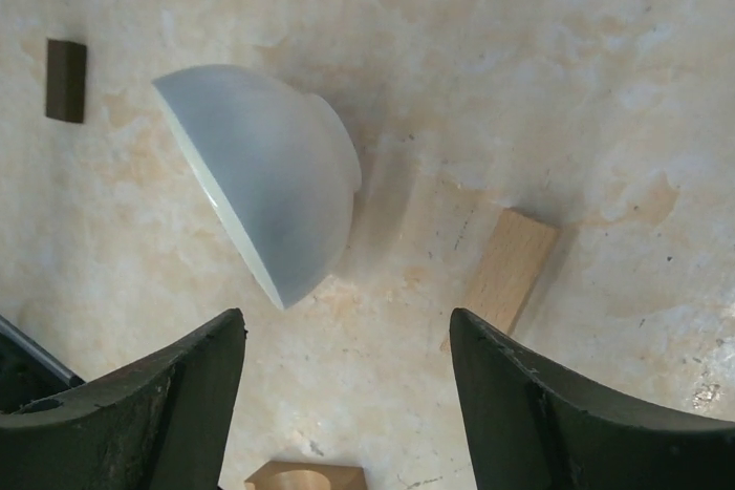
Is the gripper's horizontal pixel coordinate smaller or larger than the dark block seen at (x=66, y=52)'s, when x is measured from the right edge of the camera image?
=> smaller
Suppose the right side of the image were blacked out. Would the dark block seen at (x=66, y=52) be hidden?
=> no
